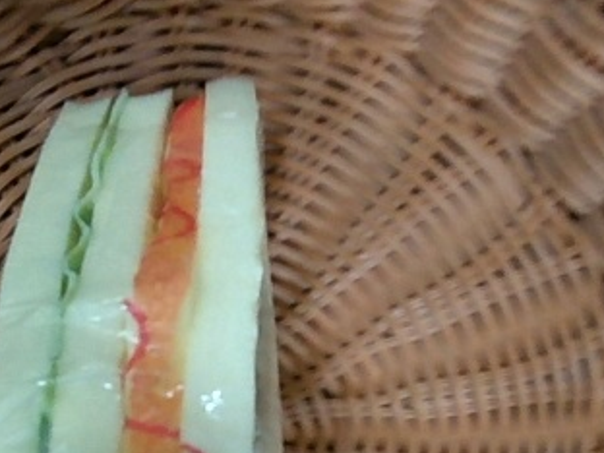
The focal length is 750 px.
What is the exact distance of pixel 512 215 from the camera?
18.9 cm

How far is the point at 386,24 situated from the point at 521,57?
0.103 feet

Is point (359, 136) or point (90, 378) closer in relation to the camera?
point (90, 378)

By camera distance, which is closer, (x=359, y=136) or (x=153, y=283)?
(x=153, y=283)

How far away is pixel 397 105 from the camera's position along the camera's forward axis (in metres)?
0.19

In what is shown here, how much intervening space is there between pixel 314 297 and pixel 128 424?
0.09 meters

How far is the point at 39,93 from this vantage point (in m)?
0.19

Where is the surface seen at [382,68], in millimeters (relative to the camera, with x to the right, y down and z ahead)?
(19, -38, 188)

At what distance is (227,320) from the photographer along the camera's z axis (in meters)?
0.12

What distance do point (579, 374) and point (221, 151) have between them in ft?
0.35

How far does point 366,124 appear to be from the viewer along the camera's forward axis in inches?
7.41

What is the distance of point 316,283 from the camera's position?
19.3 centimetres

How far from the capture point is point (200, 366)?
0.12 metres

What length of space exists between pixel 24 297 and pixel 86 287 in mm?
11

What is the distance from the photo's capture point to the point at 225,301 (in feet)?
0.41

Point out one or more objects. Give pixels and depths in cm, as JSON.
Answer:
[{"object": "basket", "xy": [519, 190], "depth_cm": 18.8}]

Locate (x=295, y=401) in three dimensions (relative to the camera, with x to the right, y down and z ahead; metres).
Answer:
(-0.002, 0.046, 0.195)
